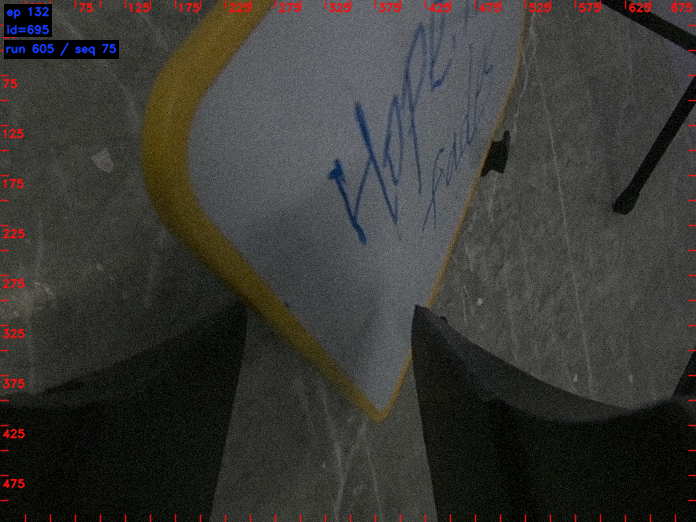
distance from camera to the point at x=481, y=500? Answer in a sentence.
The range from the camera to the point at x=481, y=500 is 7.6 cm.
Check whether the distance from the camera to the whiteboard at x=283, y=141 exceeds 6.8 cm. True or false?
True
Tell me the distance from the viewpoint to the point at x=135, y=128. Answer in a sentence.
The photo places the point at x=135, y=128 at a depth of 20.0 cm.
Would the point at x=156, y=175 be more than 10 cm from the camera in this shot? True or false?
False
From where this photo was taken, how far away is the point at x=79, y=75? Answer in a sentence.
The camera is separated from the point at x=79, y=75 by 19.0 cm.
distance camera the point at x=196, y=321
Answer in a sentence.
The point at x=196, y=321 appears at a camera distance of 20.5 cm.
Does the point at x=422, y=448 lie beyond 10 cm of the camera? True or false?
True
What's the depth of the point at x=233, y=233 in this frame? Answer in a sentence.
The photo places the point at x=233, y=233 at a depth of 8.4 cm.
